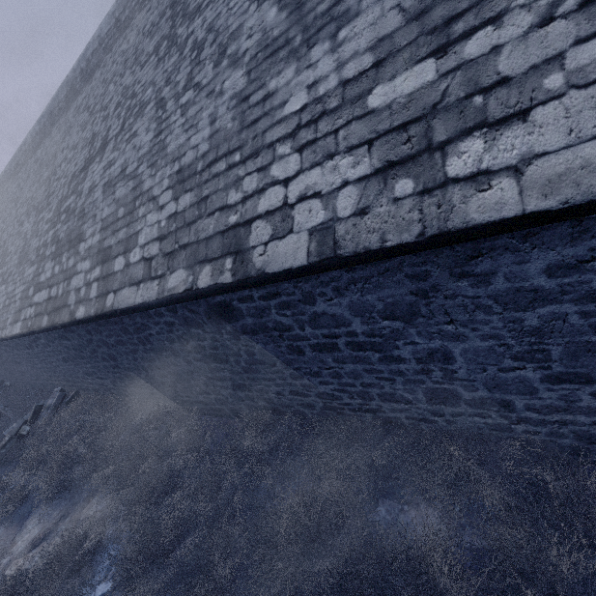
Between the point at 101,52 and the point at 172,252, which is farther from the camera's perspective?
the point at 101,52

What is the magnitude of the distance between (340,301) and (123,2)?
1101cm

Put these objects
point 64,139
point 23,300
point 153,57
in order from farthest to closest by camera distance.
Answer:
1. point 64,139
2. point 23,300
3. point 153,57

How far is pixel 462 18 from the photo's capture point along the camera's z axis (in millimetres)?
2267

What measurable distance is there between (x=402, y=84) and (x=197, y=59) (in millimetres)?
3804

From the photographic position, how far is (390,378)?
342 centimetres

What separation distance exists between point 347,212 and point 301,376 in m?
2.36

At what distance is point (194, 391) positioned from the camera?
19.4 ft

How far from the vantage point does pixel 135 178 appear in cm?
530

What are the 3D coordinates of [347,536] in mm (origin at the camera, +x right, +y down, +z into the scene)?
(503, 2439, 3184)

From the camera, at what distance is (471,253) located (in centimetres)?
227

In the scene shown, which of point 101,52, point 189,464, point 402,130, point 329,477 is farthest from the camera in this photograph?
point 101,52

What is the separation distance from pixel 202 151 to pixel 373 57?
2426 mm

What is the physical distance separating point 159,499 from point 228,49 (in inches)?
260

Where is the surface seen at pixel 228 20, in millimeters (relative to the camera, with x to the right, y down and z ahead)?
(-987, -3931, 4344)

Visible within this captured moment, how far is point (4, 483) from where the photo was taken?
7299 millimetres

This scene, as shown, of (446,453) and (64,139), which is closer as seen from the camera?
(446,453)

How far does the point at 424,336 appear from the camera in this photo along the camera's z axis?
2.89 meters

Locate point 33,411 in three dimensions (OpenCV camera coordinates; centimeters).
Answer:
(-794, 339, 924)

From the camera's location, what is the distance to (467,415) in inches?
129

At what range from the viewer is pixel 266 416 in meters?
5.03

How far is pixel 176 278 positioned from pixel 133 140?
138 inches

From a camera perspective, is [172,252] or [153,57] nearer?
[172,252]
